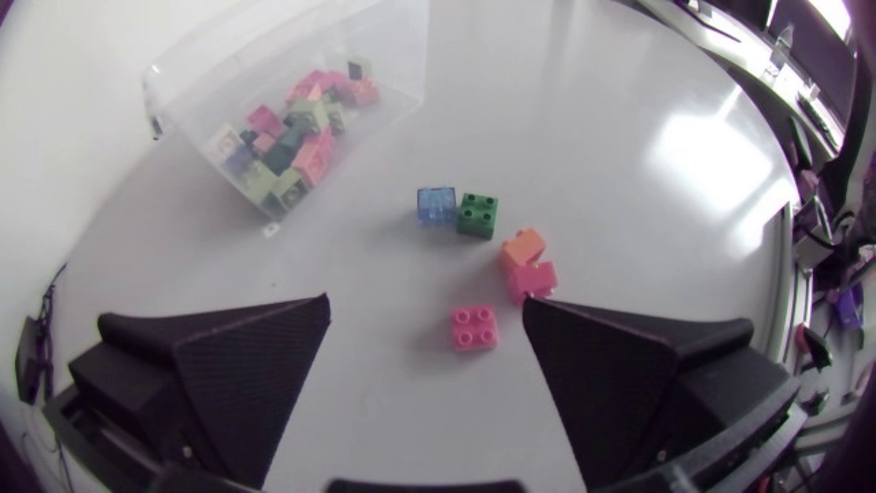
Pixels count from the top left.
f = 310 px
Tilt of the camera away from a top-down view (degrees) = 26
